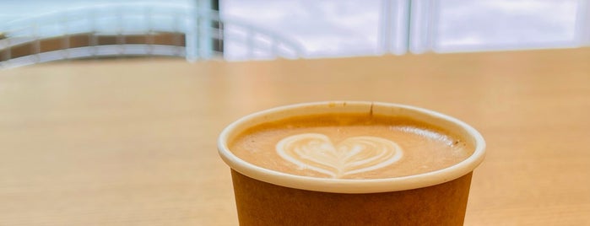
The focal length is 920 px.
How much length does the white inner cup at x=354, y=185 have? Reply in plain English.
8.8 cm, roughly.

